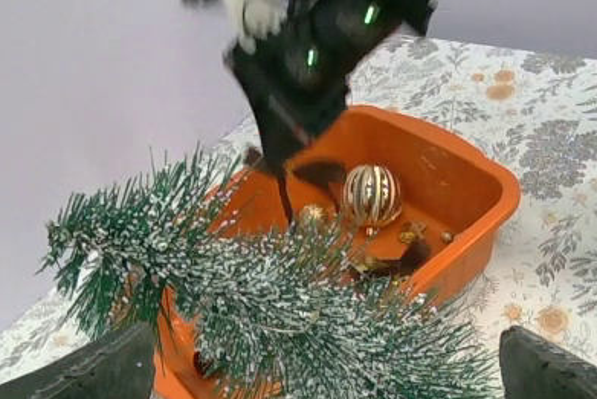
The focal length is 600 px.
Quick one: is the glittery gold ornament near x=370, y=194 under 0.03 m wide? nope
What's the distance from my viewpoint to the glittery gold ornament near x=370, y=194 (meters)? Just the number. 0.669
